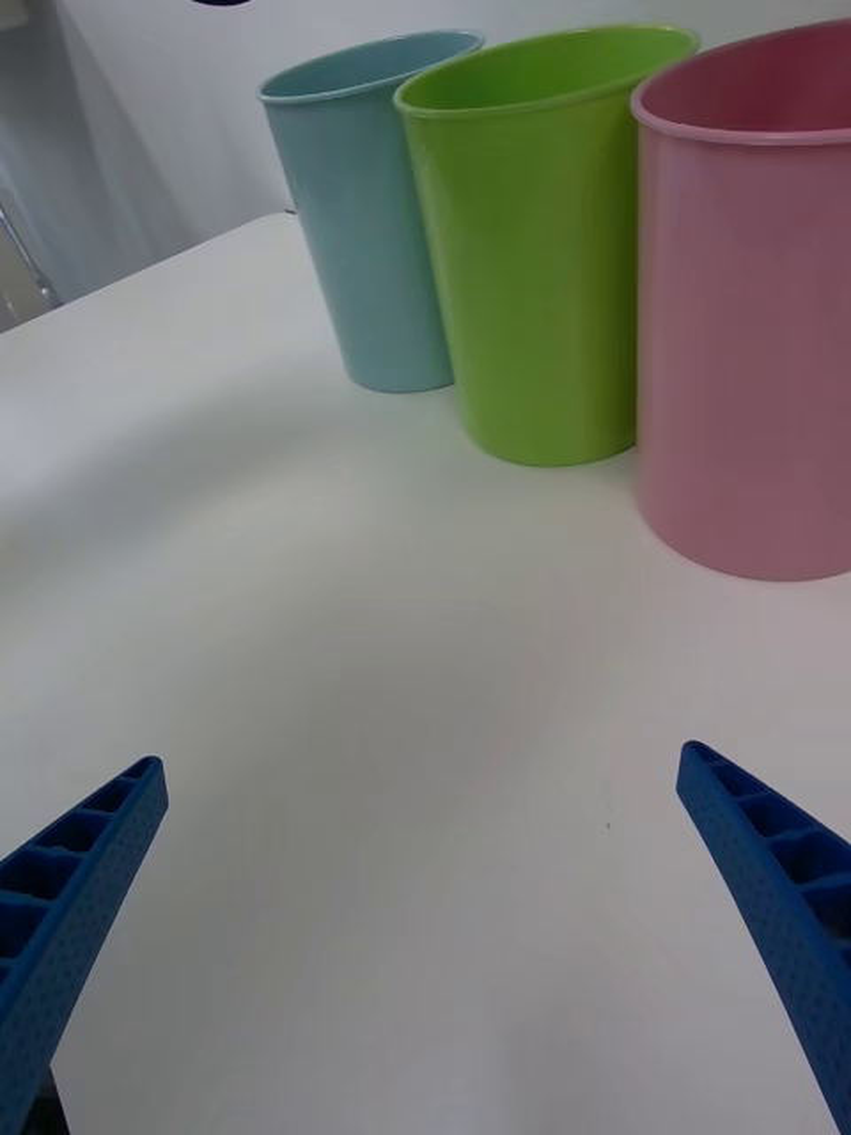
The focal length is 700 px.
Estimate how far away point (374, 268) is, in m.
0.52
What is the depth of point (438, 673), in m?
0.38
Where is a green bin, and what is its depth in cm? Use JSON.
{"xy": [543, 249], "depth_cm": 38.1}
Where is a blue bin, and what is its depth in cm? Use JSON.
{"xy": [382, 213], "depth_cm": 48.4}
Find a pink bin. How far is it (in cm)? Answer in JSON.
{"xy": [754, 321], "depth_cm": 29.3}
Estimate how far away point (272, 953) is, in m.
0.29
